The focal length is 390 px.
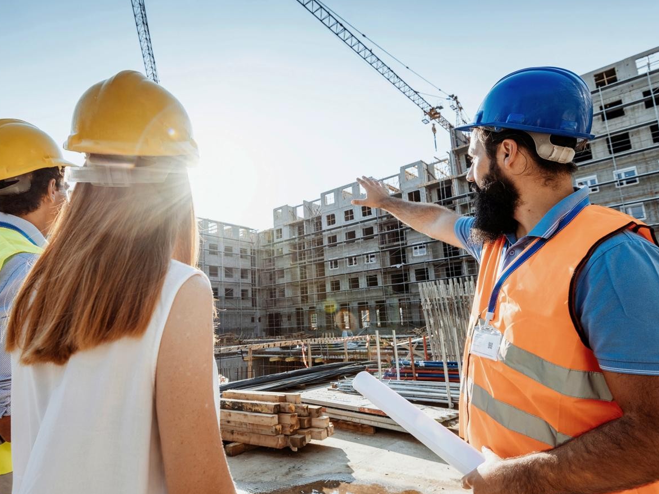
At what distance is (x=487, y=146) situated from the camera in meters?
1.72

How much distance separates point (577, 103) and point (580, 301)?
0.82m

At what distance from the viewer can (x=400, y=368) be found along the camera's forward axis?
11840mm

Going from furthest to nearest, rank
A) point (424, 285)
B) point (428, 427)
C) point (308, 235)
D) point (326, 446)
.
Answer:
point (308, 235)
point (424, 285)
point (326, 446)
point (428, 427)

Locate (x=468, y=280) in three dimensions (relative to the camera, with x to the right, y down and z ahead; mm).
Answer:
(2841, 711, 8466)

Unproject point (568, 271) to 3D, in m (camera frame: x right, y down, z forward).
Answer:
(0.72, 0.08, 1.27)

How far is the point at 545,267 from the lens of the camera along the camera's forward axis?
4.41 feet

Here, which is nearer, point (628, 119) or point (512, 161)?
point (512, 161)

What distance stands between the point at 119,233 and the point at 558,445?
1.37 metres

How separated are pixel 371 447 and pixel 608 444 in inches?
213

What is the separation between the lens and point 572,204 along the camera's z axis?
148 centimetres

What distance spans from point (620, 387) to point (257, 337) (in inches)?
1546

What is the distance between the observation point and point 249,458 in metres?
5.47

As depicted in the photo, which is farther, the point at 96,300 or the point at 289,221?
the point at 289,221

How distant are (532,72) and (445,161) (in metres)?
37.9

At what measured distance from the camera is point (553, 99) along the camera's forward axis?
1.57 meters

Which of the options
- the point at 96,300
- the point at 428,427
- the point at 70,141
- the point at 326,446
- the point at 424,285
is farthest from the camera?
the point at 424,285

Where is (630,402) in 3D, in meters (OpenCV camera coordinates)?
(0.80, 0.42, 1.13)

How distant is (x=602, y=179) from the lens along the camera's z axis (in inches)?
1030

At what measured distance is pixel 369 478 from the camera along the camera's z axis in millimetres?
4732

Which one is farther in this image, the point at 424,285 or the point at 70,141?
the point at 424,285

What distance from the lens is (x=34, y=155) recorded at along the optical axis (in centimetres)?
169

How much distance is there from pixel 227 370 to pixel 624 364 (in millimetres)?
27628
